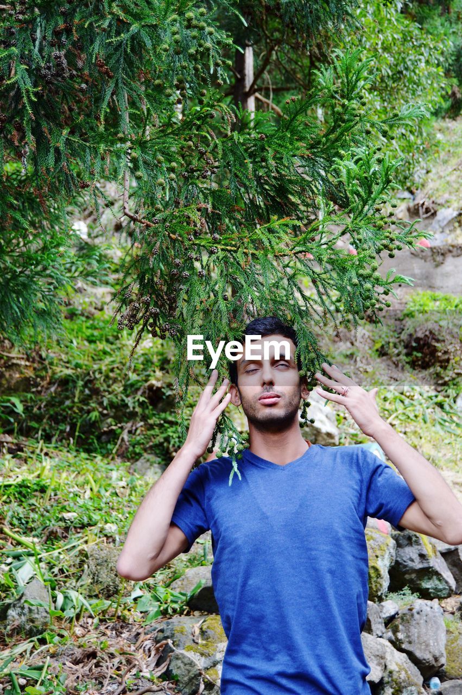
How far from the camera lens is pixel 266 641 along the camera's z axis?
73.9 inches

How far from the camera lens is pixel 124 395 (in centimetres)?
662

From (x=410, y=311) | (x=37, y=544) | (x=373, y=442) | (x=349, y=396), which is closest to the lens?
(x=349, y=396)

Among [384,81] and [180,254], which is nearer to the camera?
[180,254]

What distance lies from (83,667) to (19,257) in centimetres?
317

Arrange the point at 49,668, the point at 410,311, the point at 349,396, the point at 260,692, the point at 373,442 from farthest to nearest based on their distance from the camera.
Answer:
the point at 410,311 → the point at 373,442 → the point at 49,668 → the point at 349,396 → the point at 260,692

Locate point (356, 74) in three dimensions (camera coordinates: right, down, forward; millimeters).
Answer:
(521, -1129, 2549)

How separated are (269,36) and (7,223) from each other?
3691 mm

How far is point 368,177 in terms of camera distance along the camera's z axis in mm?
2309

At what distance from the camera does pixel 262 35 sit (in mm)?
5770

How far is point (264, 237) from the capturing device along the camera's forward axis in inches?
92.2

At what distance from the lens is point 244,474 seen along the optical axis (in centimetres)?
218

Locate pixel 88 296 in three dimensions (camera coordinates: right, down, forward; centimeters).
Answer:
(-189, -68, 817)

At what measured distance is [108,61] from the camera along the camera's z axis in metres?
2.62

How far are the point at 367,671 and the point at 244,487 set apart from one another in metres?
0.68

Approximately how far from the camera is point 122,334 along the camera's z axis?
7.36 m

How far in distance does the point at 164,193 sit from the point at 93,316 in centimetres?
519

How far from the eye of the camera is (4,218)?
324cm

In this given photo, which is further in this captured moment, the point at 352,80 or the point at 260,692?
the point at 352,80

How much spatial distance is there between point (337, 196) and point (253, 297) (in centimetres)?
76

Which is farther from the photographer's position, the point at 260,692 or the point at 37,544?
the point at 37,544

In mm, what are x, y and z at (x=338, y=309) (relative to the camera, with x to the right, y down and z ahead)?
(416, -146, 2387)

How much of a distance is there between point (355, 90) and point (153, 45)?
87 cm
